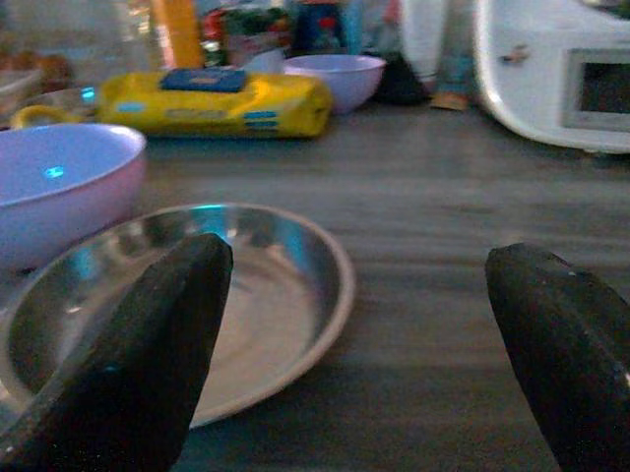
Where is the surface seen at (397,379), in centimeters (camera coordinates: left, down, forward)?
(-3.6, 6.4, 17.0)

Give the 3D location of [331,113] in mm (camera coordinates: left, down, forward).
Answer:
(-22, -150, 508)

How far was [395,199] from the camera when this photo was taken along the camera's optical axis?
1.022ft

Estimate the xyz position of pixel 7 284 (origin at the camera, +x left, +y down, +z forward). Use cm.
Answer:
(17.3, 3.1, 22.3)

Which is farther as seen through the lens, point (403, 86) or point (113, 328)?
point (403, 86)

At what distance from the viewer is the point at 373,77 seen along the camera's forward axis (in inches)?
19.70

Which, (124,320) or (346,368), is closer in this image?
(124,320)

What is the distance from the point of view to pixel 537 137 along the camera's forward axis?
0.38 metres

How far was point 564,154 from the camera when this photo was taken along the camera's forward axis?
38.8 cm

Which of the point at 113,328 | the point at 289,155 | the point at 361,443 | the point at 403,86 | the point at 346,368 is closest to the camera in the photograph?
the point at 113,328

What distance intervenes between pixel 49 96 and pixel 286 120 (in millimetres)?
359

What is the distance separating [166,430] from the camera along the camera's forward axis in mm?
67

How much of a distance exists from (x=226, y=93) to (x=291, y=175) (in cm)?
12.5

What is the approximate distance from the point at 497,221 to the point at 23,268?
0.30 metres

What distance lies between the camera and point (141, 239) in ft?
0.74

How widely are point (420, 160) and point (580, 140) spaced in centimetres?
14.5

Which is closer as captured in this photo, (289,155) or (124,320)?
(124,320)

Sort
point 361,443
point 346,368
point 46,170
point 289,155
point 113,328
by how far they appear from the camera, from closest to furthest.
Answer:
1. point 113,328
2. point 361,443
3. point 346,368
4. point 46,170
5. point 289,155

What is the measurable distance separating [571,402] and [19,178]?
0.32 metres

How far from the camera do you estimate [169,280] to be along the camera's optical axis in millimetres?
72

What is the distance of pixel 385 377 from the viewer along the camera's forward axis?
0.562 feet

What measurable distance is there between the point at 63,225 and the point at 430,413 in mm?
196

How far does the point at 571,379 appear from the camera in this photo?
6.7 centimetres
